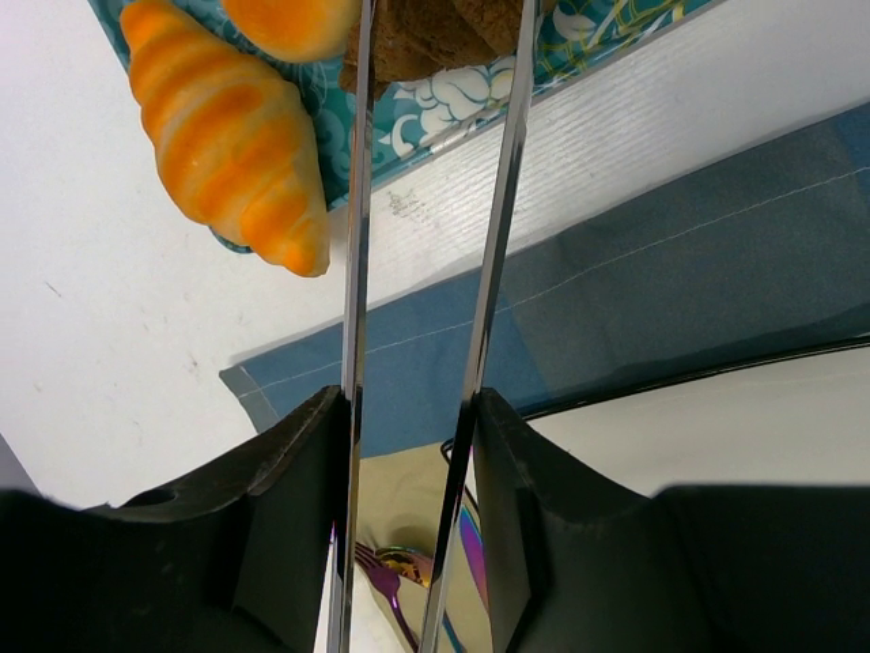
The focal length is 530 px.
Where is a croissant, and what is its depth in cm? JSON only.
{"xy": [233, 136], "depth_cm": 22.1}
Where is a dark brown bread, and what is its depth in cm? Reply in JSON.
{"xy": [423, 33], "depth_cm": 18.7}
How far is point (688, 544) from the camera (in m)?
0.032
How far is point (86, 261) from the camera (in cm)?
36.3
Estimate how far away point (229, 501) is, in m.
0.068
